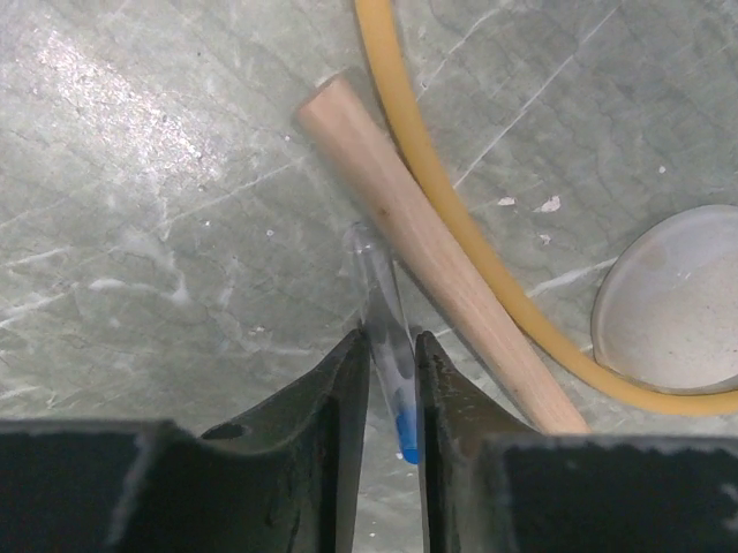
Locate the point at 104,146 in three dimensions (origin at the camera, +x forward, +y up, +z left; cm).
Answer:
(12.1, 3.0, 6.1)

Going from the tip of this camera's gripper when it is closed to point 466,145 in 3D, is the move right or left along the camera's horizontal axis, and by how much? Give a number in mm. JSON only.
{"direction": "right", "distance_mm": 18}

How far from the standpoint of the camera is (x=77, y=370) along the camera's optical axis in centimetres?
15.0

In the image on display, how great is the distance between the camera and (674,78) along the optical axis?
12.2 cm

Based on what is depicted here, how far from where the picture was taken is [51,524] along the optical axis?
32mm

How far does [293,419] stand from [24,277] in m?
0.096

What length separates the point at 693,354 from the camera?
140mm

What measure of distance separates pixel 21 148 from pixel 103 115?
0.067ft

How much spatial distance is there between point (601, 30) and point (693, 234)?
0.063 metres

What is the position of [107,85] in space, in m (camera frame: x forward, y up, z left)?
(0.115, 0.042, 0.058)

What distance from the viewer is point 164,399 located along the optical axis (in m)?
0.157

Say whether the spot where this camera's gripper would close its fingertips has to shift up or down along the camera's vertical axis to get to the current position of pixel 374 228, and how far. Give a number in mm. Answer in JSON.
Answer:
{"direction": "up", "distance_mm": 31}

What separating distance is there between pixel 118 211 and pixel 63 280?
0.026 metres

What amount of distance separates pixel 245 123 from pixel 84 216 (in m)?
0.047

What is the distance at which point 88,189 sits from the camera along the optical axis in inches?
4.95

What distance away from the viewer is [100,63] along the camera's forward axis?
0.113m

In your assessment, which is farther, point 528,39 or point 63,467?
point 528,39

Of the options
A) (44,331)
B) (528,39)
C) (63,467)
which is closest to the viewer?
(63,467)

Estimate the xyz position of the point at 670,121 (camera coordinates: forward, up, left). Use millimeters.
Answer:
(127, 42, -81)

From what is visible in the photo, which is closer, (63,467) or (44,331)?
(63,467)

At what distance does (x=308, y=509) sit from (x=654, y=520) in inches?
2.04

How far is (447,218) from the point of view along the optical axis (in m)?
0.132

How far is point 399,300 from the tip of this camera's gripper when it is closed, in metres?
0.012

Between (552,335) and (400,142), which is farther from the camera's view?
(552,335)

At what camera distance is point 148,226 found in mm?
131

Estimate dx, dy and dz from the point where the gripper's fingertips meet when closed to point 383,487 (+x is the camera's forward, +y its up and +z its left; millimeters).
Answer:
(35, -60, 1)

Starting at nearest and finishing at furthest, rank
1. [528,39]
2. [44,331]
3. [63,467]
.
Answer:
[63,467], [528,39], [44,331]
